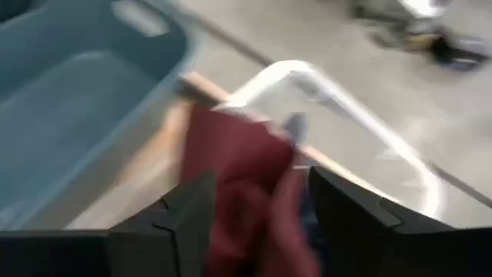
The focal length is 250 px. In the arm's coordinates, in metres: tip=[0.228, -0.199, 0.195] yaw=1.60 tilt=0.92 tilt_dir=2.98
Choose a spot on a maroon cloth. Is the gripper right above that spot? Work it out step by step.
Maroon cloth: pixel (238, 169)
Going straight down, the gripper lands at: (207, 247)
Offset right in the image ≈ -0.006 m (as if seen from straight overhead; perspective puts the point's pixel right of the landing spot)
Offset up in the image ≈ 0.021 m
Image right, in the arm's axes = (cos(yaw), sin(yaw)) = (cos(1.60), sin(1.60)) = (-0.029, 1.000)
Image up, in the arm's axes = (-sin(yaw), cos(yaw)) = (-1.000, -0.029)
Move = offset right * image right + offset up * image up = -0.006 * (-0.029, 1.000) + 0.021 * (-1.000, -0.029) = (-0.021, -0.007) m
Goal = tip + move = (0.228, -0.199) + (-0.021, -0.007) = (0.207, -0.206) m
Length of the move = sqrt((-0.021)^2 + (-0.007)^2) = 0.022 m
Lined up (within 0.02 m)? 0.022 >= 0.02, so no
